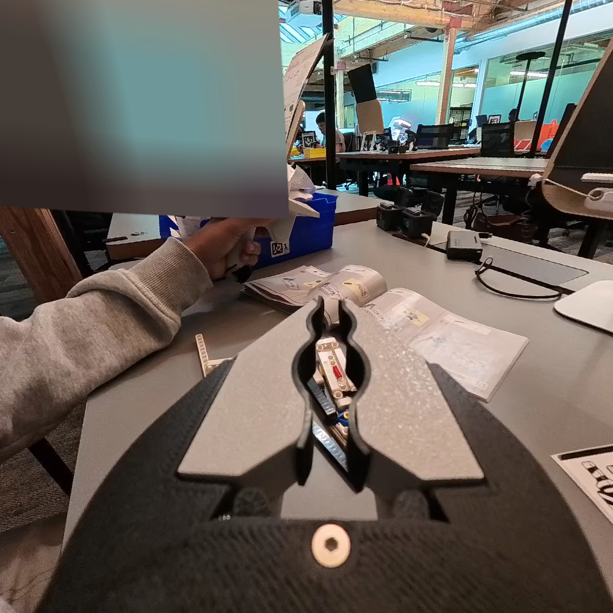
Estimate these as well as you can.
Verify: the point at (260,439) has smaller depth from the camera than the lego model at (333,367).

Yes.

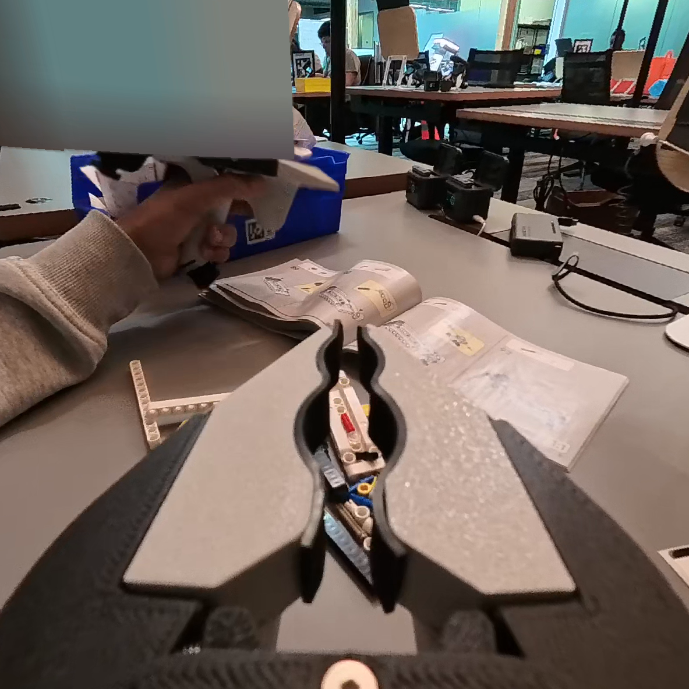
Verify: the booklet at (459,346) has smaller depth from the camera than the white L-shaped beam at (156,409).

No.

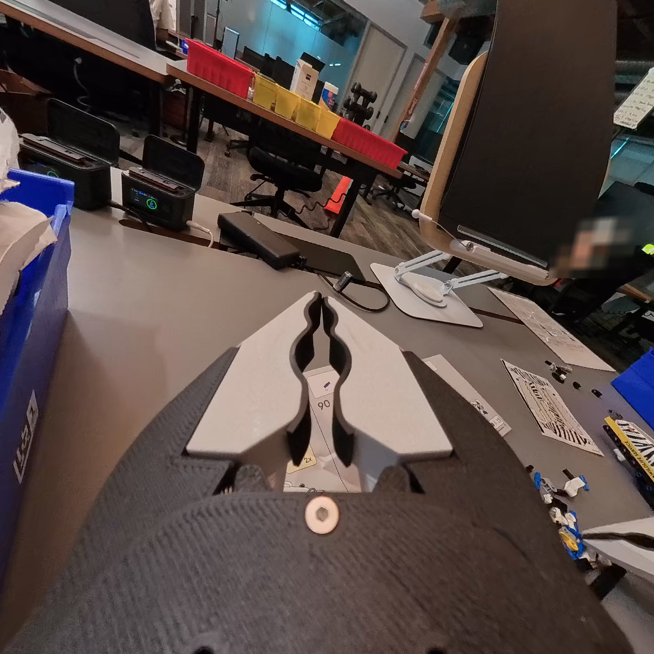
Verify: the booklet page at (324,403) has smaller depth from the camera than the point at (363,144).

Yes.

